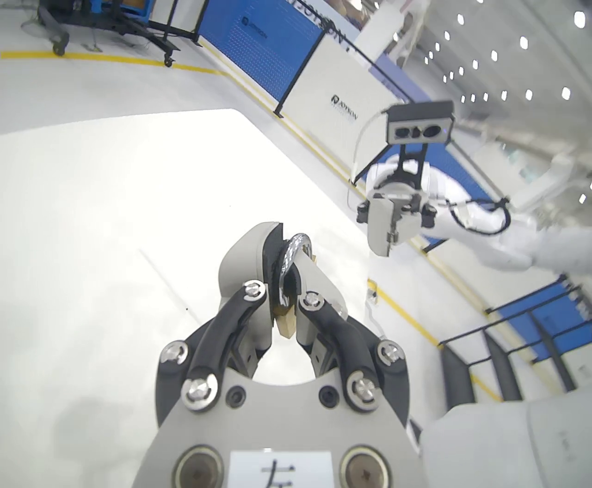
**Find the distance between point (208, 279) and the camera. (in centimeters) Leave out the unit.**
29.9

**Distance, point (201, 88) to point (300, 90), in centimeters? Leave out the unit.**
122.8

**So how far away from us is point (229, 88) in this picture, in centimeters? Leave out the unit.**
263.2

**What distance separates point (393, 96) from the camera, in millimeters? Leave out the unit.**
2500

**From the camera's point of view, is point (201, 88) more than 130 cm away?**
Yes.

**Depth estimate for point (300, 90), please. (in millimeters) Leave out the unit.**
2755

